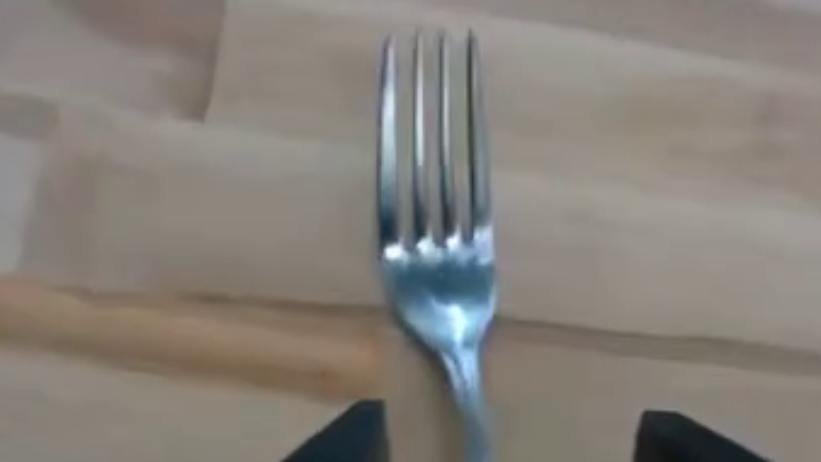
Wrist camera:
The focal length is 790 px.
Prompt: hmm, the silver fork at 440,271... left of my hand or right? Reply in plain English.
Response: left

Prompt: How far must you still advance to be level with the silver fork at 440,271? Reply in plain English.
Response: Approximately 3 in.

